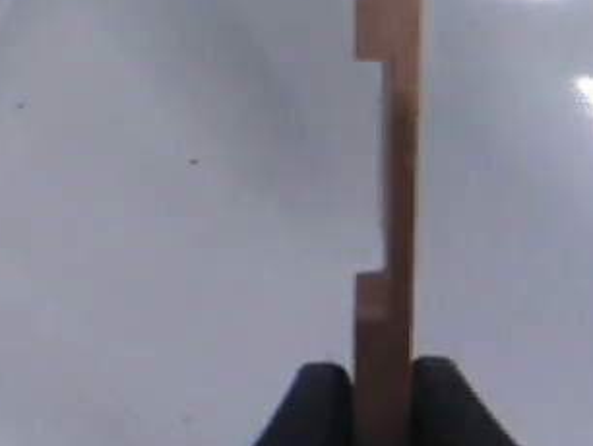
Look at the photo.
**I'm checking: the surface at (78,227) further than 3 in from the camera? Write 1 for yes and 0 for no.**
1

**Depth reading at the surface at (353,105)?**
6.3 in

**Find the distance between the white tray at (111,171) and the camera.**
6.6 in

**Taking depth into account, what's the distance between the surface at (483,361) and the white tray at (111,171)?**
3.0 in

**Could you work out the distance between the surface at (4,361) and the surface at (353,105)?**
3.2 in

**Camera distance of the surface at (4,361)?**
7.1 in

**distance from camera to the surface at (103,218)?**
6.7 in

